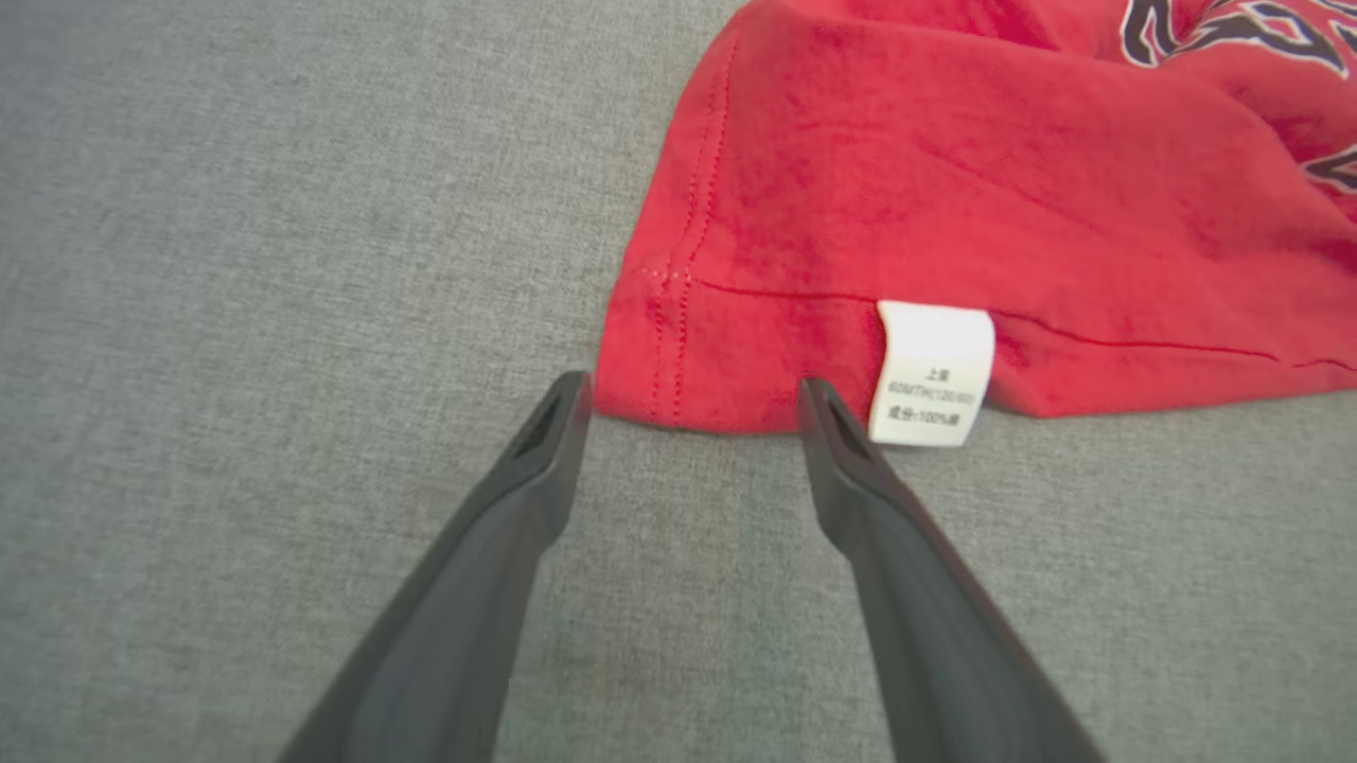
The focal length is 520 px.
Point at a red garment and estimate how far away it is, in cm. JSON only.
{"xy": [1062, 162], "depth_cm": 12.2}
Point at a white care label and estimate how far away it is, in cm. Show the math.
Location: (939, 337)
Edges: (927, 445), (938, 305)
Size in pixels = √((938 - 927)² + (445 - 305)²) = 140 px
True size ≈ 2.9 cm
Depth = focal length · true size / size in pixels = 520 · 2.9 / 140 = 10.8 cm
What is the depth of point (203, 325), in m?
0.107
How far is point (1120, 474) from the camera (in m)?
0.124
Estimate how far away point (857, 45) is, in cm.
10.9
